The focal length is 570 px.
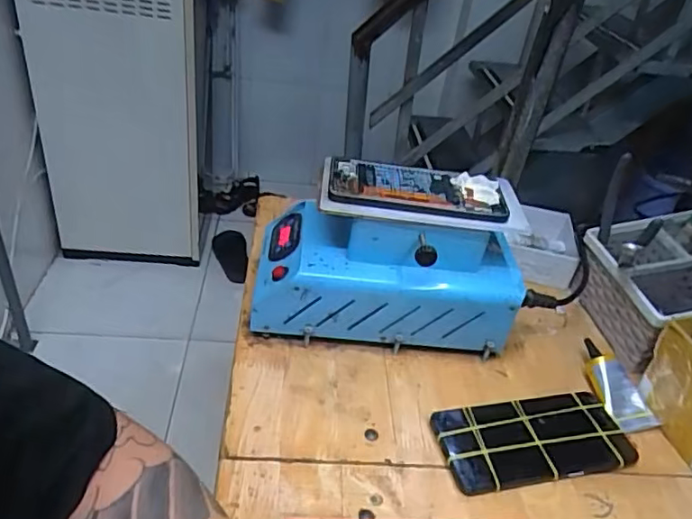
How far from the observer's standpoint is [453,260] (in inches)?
20.54

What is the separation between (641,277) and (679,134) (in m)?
1.263

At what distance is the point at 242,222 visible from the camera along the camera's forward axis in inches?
86.78

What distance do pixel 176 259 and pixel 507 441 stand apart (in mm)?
1594

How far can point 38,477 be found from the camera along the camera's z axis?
282 millimetres

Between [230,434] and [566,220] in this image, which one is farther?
[566,220]

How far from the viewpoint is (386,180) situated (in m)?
0.535

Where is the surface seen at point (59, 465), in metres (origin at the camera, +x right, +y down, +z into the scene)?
(-0.146, 0.105, 0.290)

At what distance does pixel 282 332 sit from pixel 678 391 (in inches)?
13.84

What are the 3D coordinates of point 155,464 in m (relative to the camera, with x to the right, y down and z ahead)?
(-0.114, 0.122, 0.338)

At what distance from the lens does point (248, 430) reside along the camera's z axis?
45.8 cm

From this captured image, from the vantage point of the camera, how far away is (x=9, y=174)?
1620mm

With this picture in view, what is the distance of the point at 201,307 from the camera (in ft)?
5.782

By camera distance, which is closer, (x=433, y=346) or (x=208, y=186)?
(x=433, y=346)

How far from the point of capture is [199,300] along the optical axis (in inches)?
69.92

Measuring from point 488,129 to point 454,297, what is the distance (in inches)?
57.20

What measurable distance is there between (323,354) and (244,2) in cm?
223.8

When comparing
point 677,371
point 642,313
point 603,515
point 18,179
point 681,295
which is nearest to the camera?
point 603,515

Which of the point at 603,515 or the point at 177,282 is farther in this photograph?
the point at 177,282

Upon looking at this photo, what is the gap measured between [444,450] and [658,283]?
1.035ft

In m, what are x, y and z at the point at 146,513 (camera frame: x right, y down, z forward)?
(-0.111, 0.141, 0.314)

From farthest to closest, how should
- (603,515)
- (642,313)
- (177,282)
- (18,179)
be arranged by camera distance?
(177,282) > (18,179) > (642,313) > (603,515)

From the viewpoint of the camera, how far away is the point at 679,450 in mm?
483
